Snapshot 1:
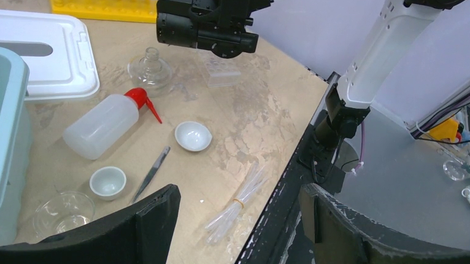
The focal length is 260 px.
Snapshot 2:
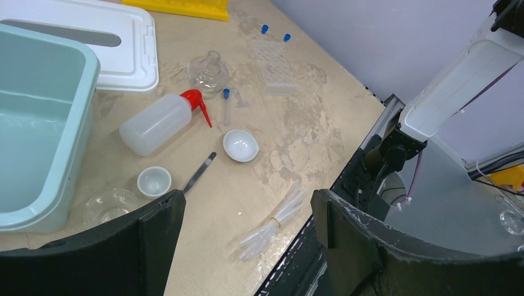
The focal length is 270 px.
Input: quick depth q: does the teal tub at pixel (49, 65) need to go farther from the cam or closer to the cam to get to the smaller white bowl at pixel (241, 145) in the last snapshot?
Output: Farther
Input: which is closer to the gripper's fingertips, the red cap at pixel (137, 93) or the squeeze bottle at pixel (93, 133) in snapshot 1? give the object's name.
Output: The squeeze bottle
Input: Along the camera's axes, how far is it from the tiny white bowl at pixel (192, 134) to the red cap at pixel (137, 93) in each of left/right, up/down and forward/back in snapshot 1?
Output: Left 9.0 centimeters / up 6.9 centimeters / back 3.1 centimeters
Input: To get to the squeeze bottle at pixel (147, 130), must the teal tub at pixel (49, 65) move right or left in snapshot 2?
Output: Right
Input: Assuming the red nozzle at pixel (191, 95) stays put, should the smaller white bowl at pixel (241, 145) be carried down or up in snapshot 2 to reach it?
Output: Up
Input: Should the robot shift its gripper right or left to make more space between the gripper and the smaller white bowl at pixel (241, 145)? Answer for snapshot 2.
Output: Right
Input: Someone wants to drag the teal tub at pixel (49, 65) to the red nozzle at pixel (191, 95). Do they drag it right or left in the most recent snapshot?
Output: Right
